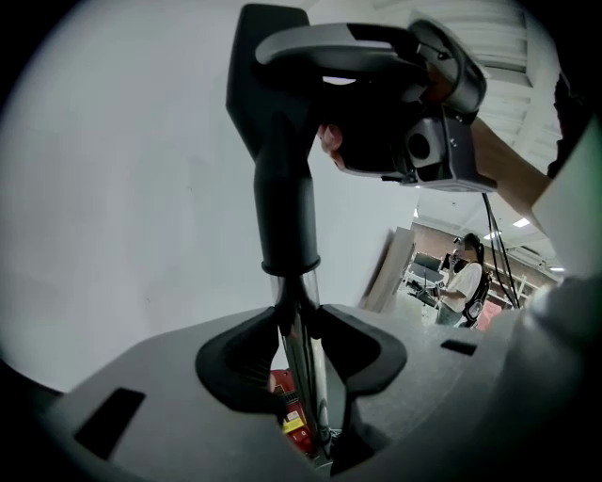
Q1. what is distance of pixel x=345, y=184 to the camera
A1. 46.0 cm.

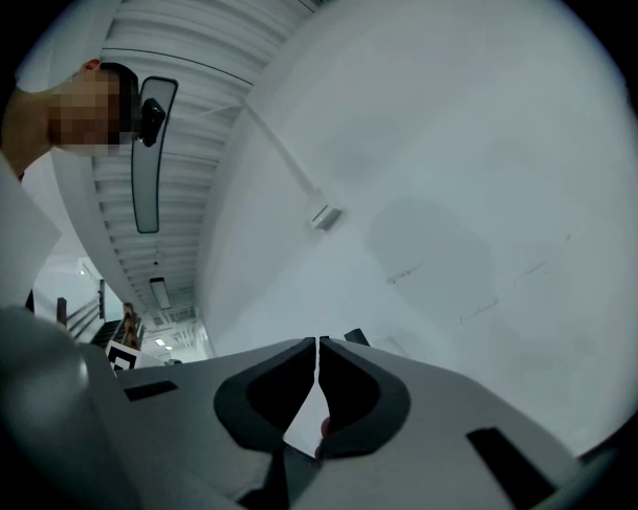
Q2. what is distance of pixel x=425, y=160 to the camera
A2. 28.2 cm.

